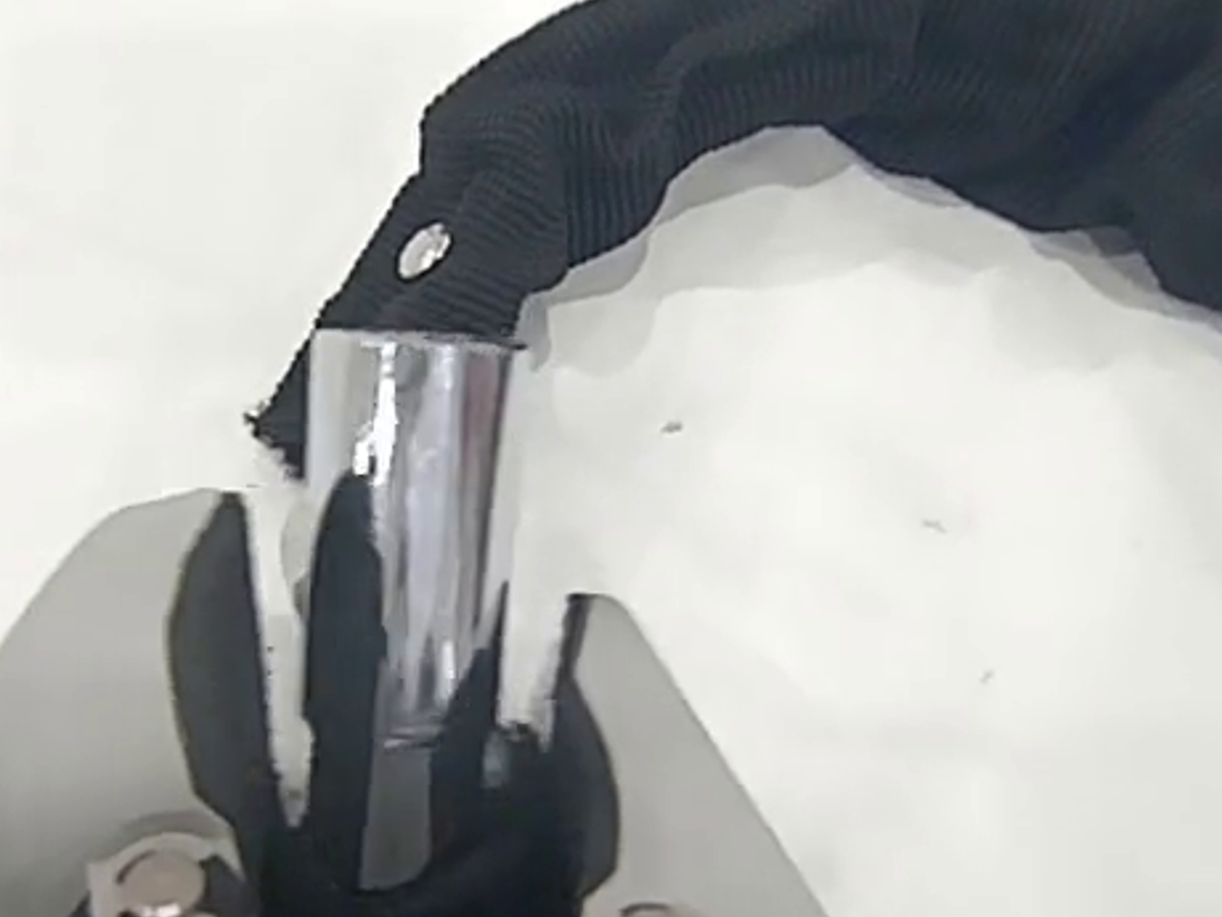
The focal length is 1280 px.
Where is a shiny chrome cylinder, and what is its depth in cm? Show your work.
Pixel: (412, 414)
Edges: (398, 882), (414, 336)
Size in pixels = sqrt((414 - 398)^2 + (882 - 336)^2) = 546 px
Physical size: about 4.8 cm
Distance from the camera = focal length * physical size / size in pixels = 1280 * 4.8 / 546 = 11.3 cm
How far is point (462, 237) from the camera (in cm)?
13.3
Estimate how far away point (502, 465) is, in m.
0.119
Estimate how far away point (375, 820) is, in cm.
11.4
